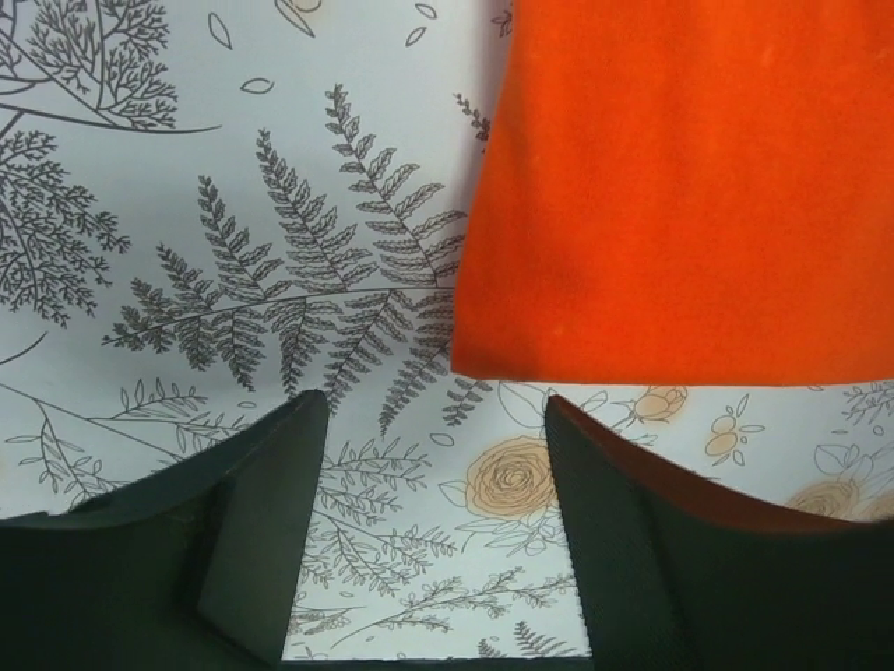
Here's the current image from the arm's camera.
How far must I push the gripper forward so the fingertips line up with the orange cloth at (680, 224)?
3.0 cm.
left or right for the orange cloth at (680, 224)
Right.
